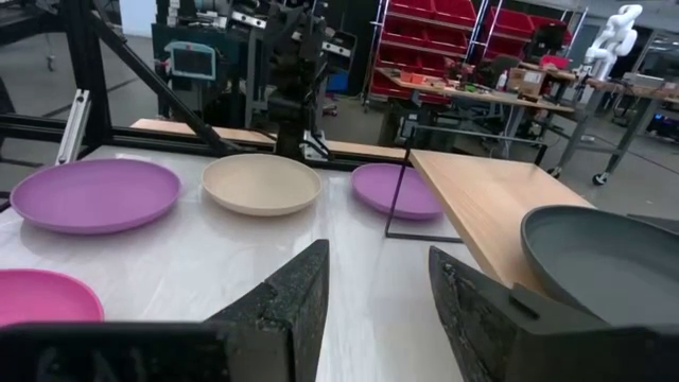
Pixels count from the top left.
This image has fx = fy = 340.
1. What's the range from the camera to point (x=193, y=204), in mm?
Close to 528 millimetres.
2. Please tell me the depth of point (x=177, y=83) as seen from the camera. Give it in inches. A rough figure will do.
101 inches, roughly.
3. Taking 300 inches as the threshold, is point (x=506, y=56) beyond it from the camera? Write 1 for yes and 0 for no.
0
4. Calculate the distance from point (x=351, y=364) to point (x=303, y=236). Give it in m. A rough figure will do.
My estimate is 0.21 metres.
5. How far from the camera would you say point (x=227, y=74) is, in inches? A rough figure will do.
Depth: 103 inches.
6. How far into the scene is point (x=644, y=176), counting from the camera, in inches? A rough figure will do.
Looks like 146 inches.
